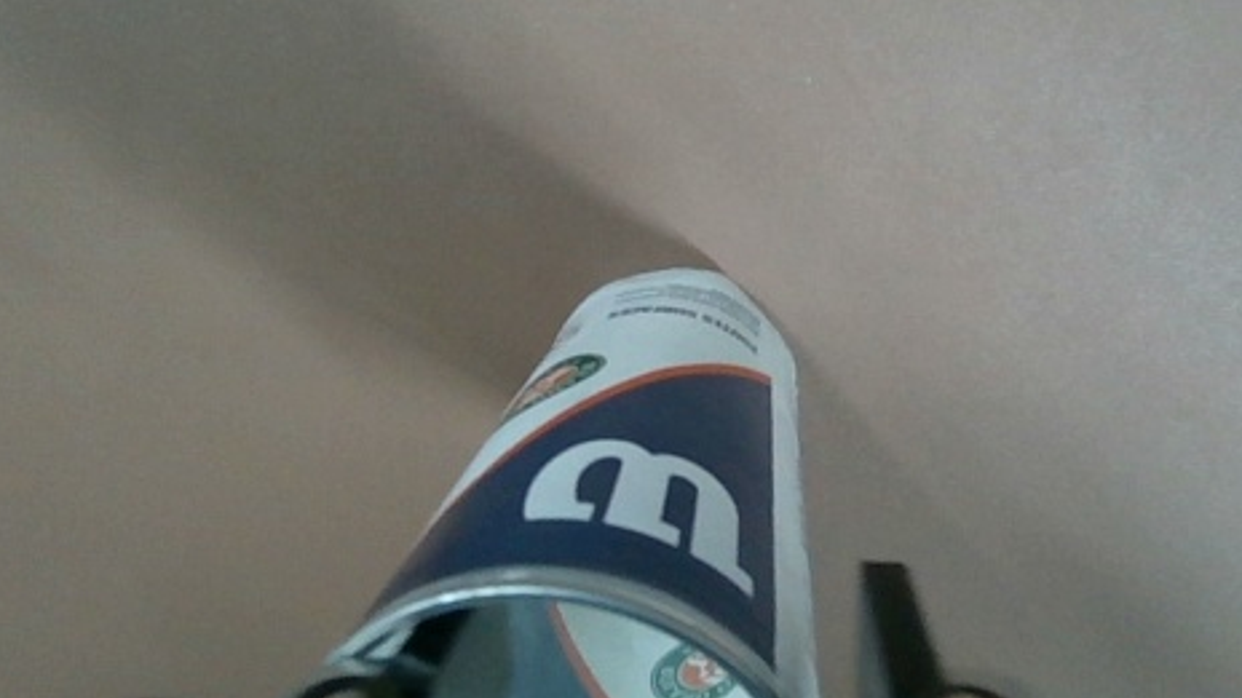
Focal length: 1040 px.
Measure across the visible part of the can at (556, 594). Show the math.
True size ≈ 6.2 cm
Edge pixels: (374, 611), (806, 572)
Size in pixels = √((806 - 374)² + (611 - 572)²) = 434 px
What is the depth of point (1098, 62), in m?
0.31
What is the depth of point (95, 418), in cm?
33.9
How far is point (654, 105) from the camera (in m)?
0.32
